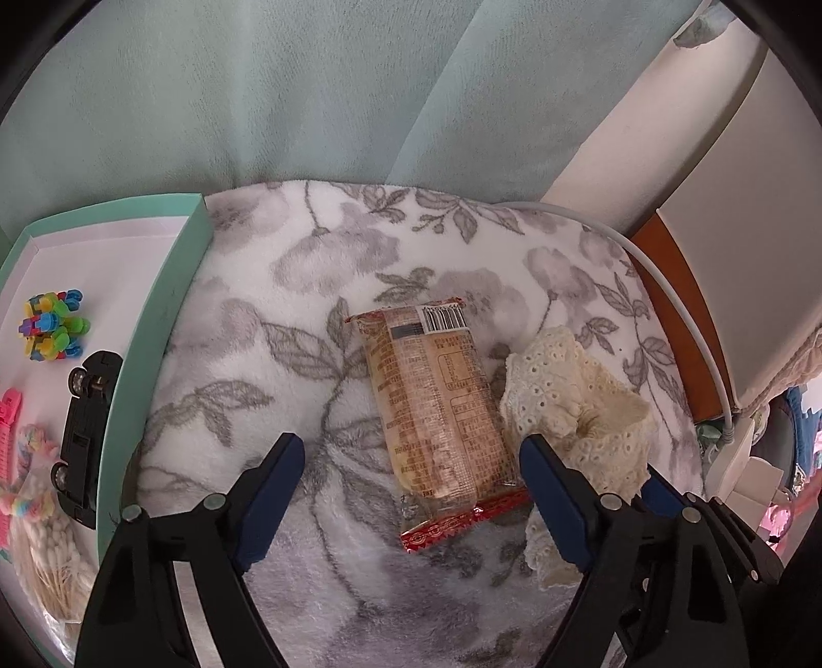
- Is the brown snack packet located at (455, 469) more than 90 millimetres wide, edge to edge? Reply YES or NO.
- NO.
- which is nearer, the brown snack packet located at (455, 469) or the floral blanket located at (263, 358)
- The brown snack packet.
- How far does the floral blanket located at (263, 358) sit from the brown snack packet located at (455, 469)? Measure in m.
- ~0.094 metres.
